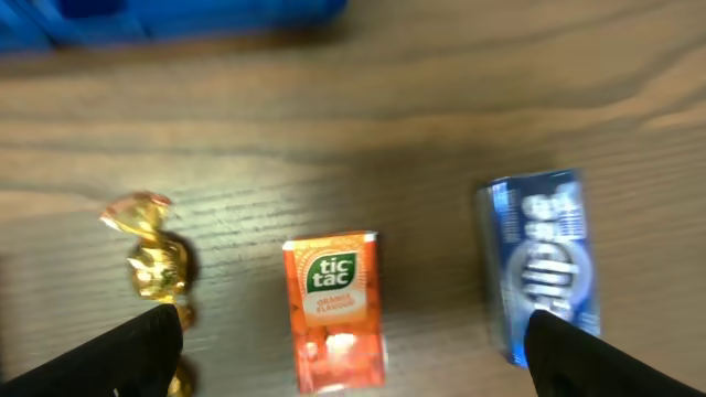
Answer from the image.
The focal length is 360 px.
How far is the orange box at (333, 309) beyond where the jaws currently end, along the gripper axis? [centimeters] 3.8
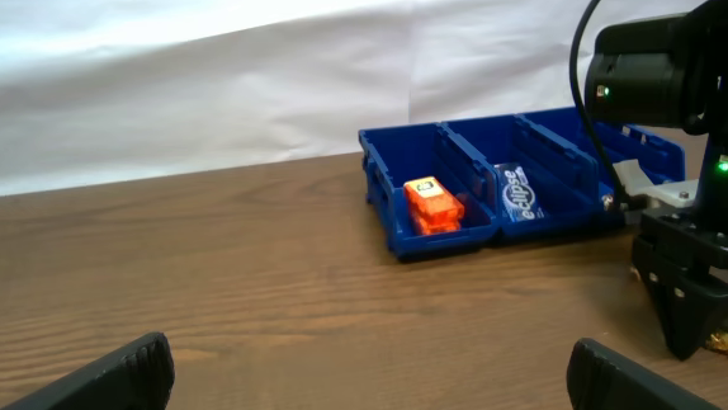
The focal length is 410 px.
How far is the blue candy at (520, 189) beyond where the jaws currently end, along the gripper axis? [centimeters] 32.7
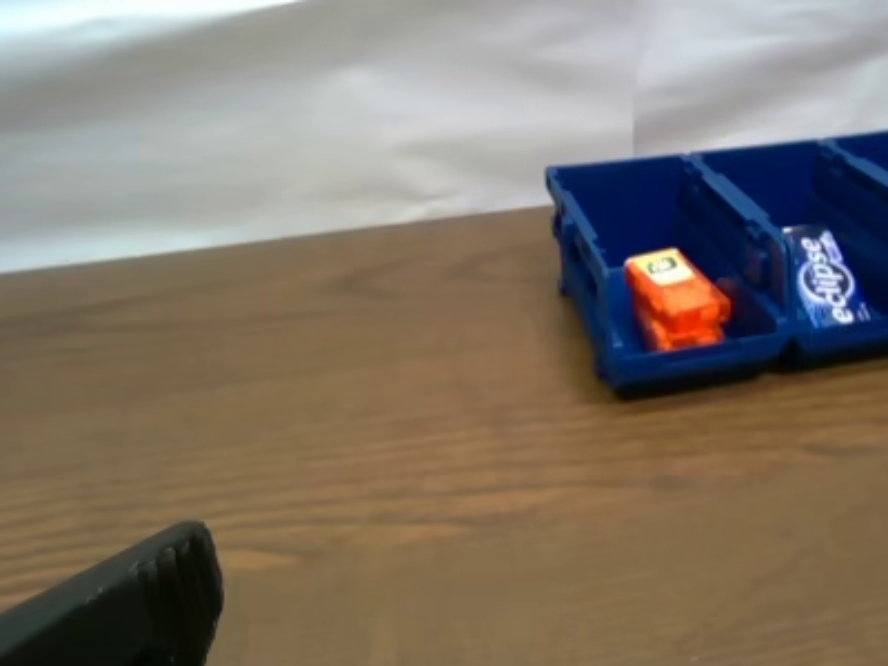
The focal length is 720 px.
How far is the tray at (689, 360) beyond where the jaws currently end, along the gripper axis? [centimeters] 26.1
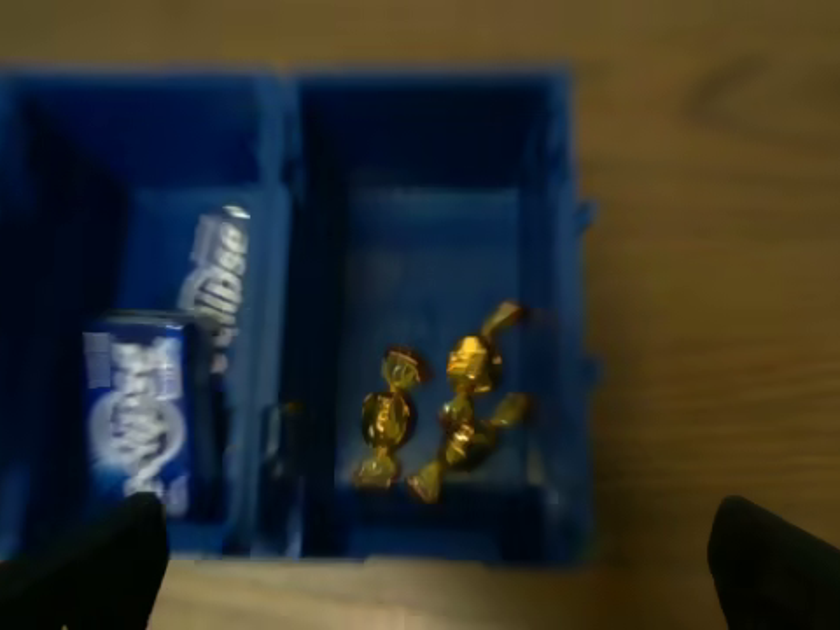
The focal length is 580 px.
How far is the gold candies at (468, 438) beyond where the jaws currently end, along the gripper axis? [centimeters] 11.6
